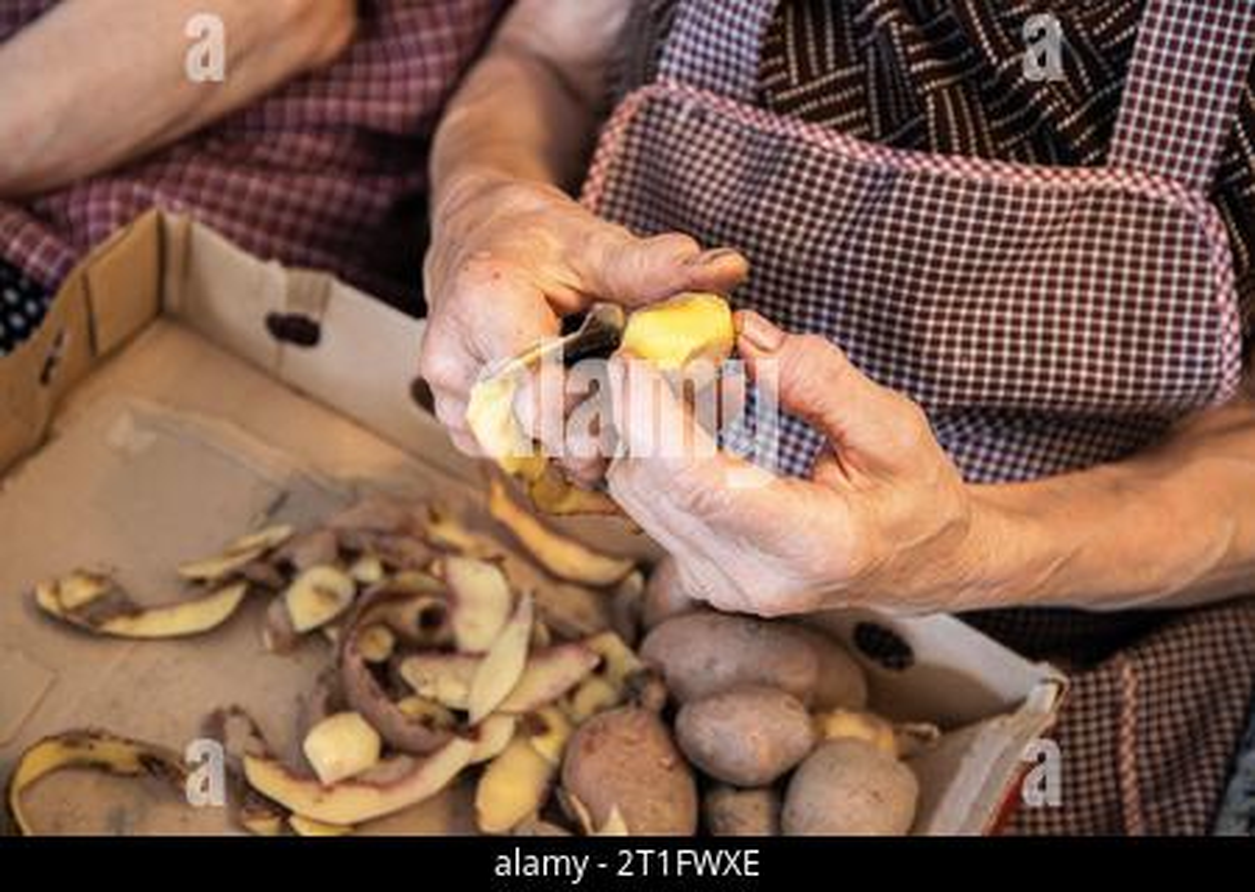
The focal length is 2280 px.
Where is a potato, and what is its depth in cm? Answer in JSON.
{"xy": [729, 656], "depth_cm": 89.2}
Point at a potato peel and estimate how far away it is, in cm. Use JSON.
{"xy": [361, 787], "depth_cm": 86.1}
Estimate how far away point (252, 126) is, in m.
0.999
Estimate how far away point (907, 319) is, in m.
0.864
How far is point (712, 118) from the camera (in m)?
0.892
